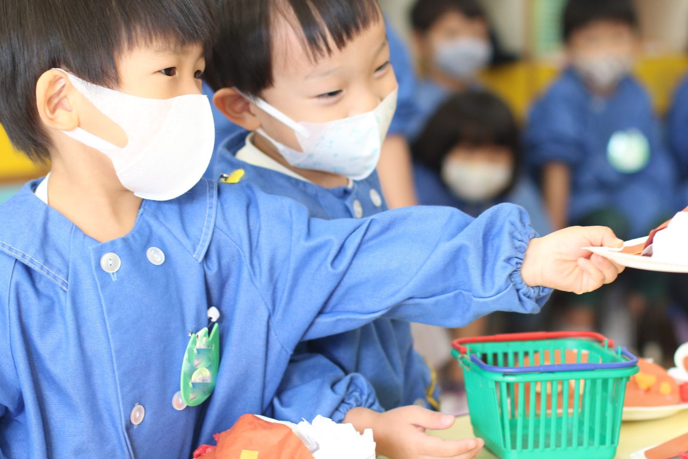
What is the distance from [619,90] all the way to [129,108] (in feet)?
9.41

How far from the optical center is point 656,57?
4.52m

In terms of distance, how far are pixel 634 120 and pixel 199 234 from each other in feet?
9.00

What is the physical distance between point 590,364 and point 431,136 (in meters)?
2.08

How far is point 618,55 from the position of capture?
3698mm

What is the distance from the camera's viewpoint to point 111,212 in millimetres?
1207

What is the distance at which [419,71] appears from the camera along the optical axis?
3854 mm

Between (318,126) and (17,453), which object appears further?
(318,126)

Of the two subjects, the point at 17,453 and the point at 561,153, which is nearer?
the point at 17,453

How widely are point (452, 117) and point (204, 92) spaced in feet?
5.84

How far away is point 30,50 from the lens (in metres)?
1.15

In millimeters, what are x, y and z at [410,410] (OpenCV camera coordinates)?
(76, 206, 1220)

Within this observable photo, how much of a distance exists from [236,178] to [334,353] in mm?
260

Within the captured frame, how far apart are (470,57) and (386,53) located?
2281 millimetres

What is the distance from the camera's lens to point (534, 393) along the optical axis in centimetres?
119

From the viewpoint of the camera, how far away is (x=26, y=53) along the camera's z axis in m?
1.16

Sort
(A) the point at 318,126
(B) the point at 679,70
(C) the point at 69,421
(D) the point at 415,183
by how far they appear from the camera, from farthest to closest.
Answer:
(B) the point at 679,70, (D) the point at 415,183, (A) the point at 318,126, (C) the point at 69,421

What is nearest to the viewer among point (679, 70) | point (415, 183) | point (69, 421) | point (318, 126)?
point (69, 421)

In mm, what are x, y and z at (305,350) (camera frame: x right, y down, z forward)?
(-49, 156, 1376)

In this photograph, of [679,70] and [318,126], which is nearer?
[318,126]

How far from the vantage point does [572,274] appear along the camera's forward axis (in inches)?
45.1

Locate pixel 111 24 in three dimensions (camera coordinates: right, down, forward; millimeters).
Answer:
(-248, -219, 1142)

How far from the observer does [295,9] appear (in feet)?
4.45
